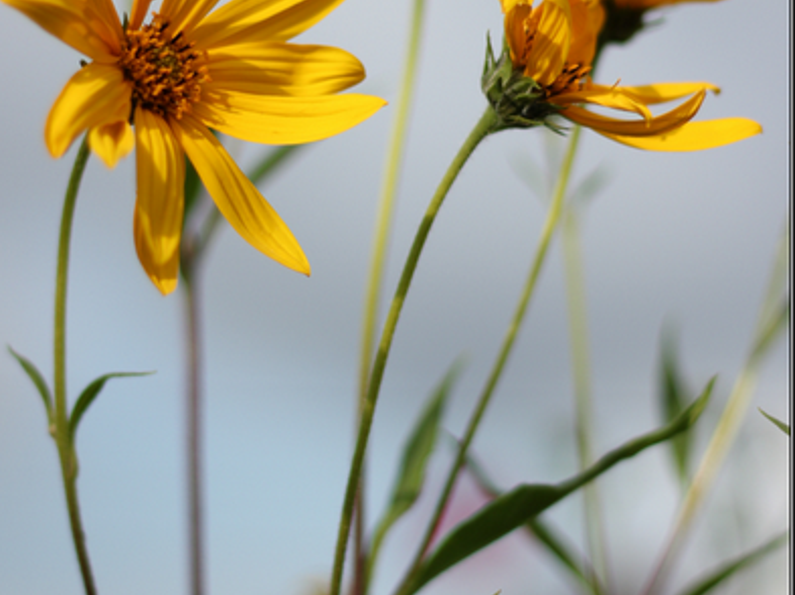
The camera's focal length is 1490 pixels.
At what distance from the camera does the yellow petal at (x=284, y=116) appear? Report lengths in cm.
Maybe 26.7 cm.
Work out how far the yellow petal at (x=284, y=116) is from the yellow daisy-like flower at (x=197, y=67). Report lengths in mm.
About 20 mm, straight-line.
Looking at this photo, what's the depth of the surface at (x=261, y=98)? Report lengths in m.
The depth is 0.272 m.
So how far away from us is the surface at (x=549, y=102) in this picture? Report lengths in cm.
About 26.6 cm.
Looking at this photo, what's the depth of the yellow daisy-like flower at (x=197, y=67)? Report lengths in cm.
About 27.4 cm.
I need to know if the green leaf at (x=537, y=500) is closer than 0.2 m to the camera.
No.
